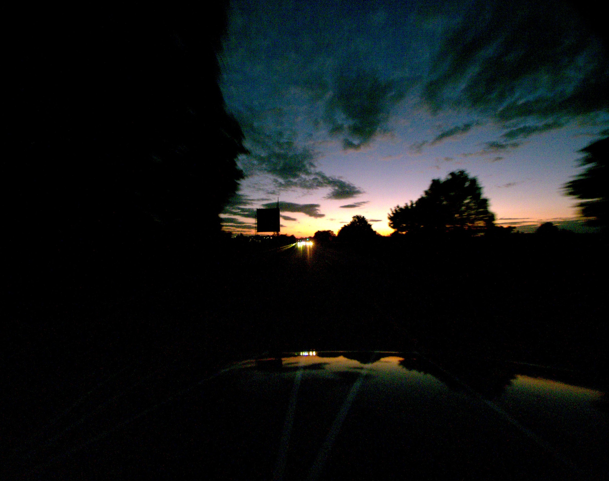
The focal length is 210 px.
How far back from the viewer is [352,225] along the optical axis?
7908 centimetres

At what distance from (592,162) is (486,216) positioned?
49.2ft

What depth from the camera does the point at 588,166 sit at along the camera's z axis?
1596 centimetres

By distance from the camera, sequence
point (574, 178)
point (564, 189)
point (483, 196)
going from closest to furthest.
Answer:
point (574, 178) < point (564, 189) < point (483, 196)

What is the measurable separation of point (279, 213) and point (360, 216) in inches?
2025

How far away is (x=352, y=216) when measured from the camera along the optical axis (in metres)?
79.3

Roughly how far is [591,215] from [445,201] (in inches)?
581

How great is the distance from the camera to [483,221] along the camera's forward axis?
2975cm

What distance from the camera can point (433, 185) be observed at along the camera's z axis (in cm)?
3159

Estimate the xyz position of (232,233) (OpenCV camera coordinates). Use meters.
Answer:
(-5.44, -0.72, 15.88)

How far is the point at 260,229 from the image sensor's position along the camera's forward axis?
111 ft

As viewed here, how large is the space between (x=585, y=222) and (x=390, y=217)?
27.3 m

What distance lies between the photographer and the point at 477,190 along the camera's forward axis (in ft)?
92.4

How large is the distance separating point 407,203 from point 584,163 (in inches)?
948

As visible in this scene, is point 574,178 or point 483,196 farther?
point 483,196

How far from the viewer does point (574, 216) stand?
56.7 ft

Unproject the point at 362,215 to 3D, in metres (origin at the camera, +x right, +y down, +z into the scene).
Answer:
(20.95, -10.11, 79.26)

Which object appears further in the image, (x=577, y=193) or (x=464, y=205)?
(x=464, y=205)

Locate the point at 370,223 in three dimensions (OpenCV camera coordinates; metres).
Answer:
(23.82, -6.90, 78.09)

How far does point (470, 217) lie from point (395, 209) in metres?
15.4

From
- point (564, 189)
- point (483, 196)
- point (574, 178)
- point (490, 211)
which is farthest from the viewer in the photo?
point (490, 211)

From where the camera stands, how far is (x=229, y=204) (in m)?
13.1

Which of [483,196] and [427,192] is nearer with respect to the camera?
[483,196]
